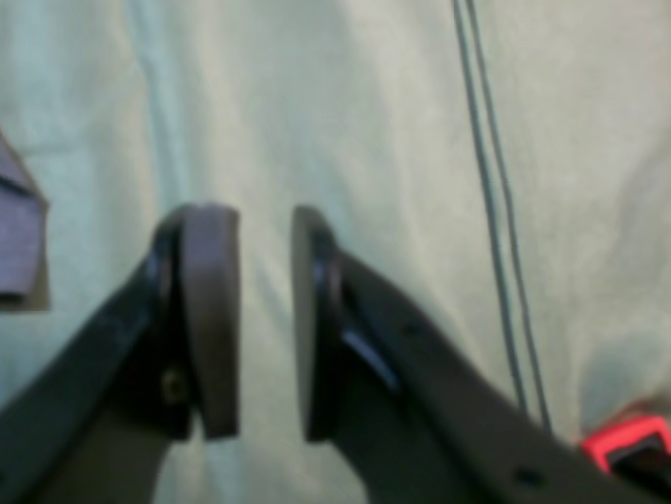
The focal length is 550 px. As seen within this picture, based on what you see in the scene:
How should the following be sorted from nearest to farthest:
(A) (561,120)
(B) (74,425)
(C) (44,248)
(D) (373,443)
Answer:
(B) (74,425) < (D) (373,443) < (C) (44,248) < (A) (561,120)

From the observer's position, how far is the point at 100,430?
6.4 centimetres

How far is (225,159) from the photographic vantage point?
204 mm

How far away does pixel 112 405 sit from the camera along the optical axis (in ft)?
0.221

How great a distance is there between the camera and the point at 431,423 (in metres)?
0.067

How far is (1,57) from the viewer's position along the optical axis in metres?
0.196

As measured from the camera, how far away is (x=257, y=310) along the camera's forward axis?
0.195m

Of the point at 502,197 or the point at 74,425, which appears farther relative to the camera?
the point at 502,197

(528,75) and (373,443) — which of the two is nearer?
(373,443)

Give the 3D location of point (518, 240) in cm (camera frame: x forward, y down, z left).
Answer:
(21.9, -0.4, -6.8)

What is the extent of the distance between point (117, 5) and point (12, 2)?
0.129 ft

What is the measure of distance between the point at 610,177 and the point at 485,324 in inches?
3.13

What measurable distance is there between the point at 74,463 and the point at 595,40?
0.254 meters

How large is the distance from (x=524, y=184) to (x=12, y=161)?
0.626 ft

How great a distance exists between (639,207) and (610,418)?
8.3 cm

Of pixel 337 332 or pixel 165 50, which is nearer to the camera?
pixel 337 332

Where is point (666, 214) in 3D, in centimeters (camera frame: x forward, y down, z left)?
(23.4, -1.4, -12.7)

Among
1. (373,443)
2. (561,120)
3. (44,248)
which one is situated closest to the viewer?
(373,443)

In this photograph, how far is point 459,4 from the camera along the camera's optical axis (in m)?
0.237

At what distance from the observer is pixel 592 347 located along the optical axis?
0.702 feet

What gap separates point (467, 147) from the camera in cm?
22.5

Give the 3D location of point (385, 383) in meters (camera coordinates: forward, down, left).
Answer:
(0.079, 0.019, -0.007)

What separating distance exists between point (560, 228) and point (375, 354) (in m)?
0.164
